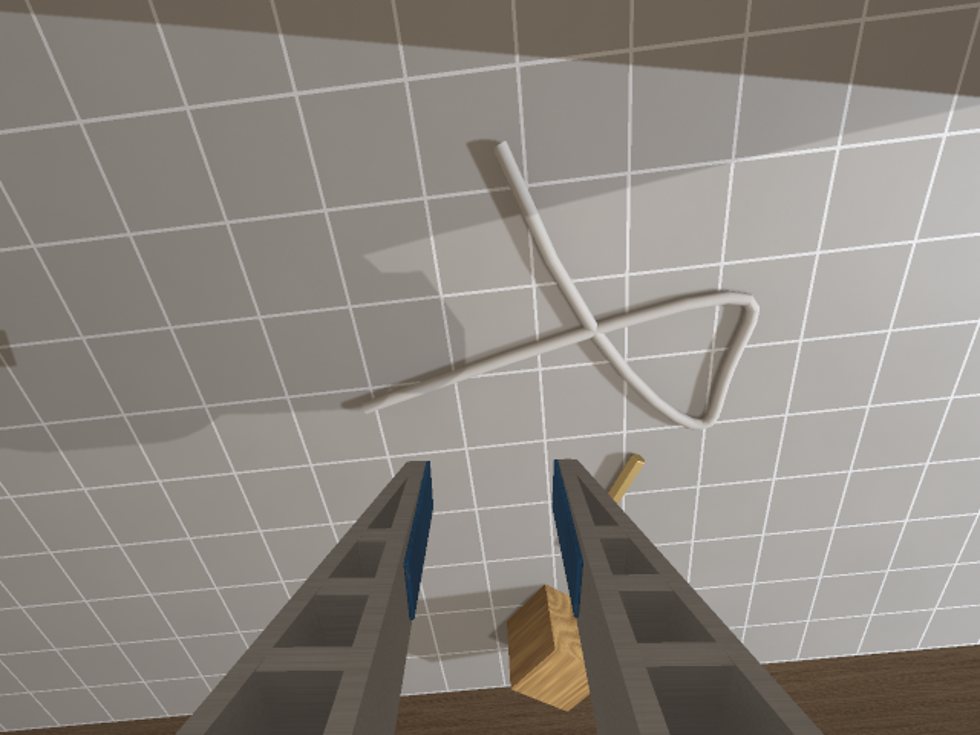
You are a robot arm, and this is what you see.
The surface at (x=937, y=35) lies roughly 218 millimetres from the fingertips.
The remaining forward travel before the fingers are even with the cube @ (x=547, y=651) is 70 millimetres.
The fingertips would draw even with the surface at (x=161, y=250) after a forward move of 93 millimetres.
To grasp the cube @ (x=547, y=651), the jaws have to slide right.
Relative to the gripper, the driver bit @ (x=627, y=476) is on the right.
